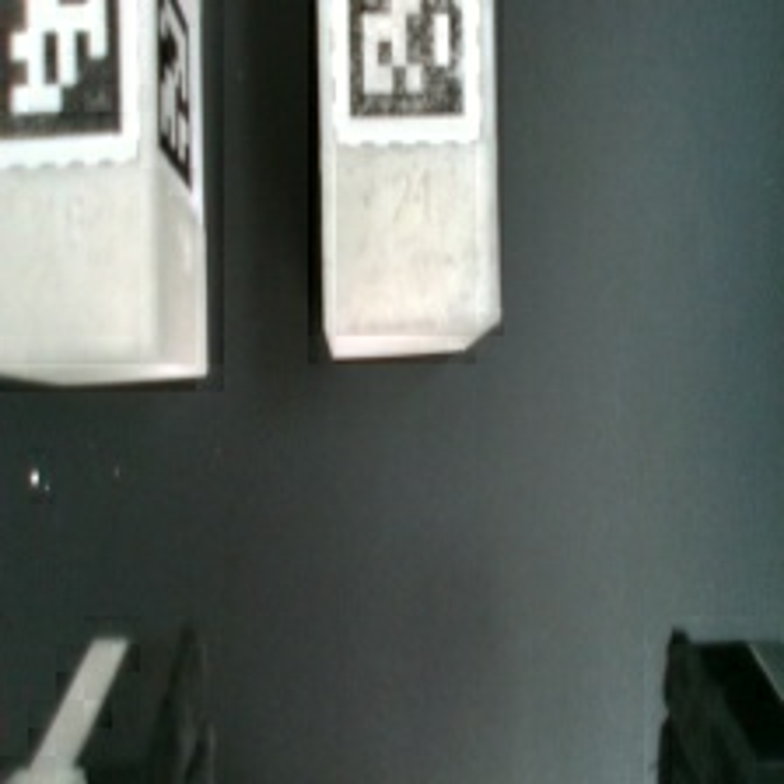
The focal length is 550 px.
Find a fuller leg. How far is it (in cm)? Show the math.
Position in the image: (414, 176)
Edge pixels: (321, 180), (496, 178)
Span in pixels = sqrt((496 - 321)^2 + (180 - 178)^2) = 175 px
Real span ≈ 3.0 cm
Depth = focal length * real span / span in pixels = 550 * 3.0 / 175 = 9.4 cm
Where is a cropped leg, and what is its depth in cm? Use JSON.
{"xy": [99, 211], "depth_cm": 9.0}
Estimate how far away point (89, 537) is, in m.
0.118
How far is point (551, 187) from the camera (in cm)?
12.7
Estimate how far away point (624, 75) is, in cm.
12.9
